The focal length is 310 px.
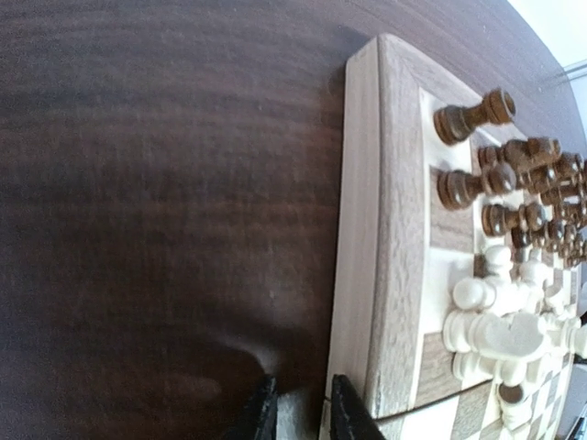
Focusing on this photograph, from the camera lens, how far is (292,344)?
0.327ft

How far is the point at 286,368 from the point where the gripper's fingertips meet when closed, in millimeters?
10

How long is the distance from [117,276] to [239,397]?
54 mm

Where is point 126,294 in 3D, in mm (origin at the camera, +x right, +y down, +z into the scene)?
(-50, 19, 77)

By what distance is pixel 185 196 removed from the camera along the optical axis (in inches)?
3.46

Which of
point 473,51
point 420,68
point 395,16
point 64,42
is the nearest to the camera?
point 64,42

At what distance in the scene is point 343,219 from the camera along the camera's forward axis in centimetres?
11.0

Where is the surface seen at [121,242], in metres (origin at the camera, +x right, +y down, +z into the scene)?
(-0.051, 0.004, 0.078)

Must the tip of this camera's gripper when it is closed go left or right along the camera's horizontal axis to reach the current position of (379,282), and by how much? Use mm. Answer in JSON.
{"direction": "right", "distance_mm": 22}

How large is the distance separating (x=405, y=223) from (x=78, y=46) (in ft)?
0.41

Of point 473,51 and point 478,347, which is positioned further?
point 473,51

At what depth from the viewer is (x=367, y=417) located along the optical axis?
67 mm

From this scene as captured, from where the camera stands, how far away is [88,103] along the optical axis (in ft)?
0.24

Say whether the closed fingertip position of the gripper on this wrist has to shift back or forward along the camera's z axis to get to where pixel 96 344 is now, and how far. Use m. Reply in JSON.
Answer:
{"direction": "back", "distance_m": 0.022}

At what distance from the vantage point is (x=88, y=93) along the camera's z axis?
2.93 inches

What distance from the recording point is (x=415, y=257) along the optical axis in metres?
0.10

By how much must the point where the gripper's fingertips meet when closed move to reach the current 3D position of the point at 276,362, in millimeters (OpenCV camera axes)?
(-10, -8, 3)

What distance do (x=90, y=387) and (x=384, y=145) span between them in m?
0.12

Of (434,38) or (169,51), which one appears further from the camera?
(434,38)

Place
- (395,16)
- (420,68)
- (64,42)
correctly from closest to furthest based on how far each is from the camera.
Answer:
(64,42)
(420,68)
(395,16)

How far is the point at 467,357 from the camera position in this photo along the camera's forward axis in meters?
0.10

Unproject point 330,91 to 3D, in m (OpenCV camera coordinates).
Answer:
(0.012, -0.056, 0.116)

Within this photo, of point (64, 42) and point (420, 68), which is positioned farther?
point (420, 68)

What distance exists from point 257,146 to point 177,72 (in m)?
0.04

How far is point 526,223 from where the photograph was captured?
0.11 meters
